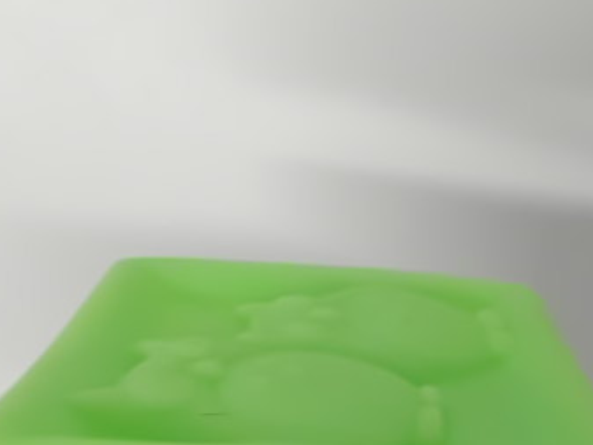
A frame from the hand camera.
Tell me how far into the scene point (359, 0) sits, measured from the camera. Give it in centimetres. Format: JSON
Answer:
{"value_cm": 20.1}
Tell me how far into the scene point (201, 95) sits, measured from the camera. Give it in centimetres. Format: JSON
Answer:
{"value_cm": 20.7}
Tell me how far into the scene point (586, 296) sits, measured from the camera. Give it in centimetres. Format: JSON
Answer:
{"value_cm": 21.3}
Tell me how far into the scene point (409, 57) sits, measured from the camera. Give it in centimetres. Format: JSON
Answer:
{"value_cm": 20.3}
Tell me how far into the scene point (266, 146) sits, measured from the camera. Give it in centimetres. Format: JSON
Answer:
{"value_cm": 20.9}
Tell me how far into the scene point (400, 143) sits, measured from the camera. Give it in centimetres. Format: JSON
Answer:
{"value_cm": 20.7}
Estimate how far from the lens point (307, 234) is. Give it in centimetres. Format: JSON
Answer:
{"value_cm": 21.3}
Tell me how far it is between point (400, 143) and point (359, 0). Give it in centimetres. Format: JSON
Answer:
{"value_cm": 3.3}
